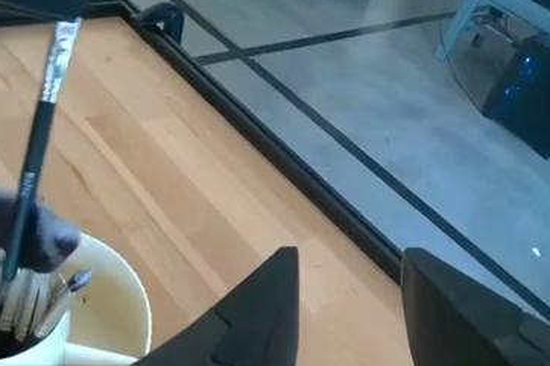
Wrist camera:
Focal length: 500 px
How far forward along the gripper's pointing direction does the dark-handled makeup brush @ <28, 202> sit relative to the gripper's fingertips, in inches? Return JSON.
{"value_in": 4.8}

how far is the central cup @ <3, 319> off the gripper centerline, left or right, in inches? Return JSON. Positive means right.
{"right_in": -6.6}

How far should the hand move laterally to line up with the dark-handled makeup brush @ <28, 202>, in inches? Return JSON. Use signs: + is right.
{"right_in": -5.7}

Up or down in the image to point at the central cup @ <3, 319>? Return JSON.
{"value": "down"}

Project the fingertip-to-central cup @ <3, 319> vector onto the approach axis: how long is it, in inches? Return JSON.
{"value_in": 4.6}

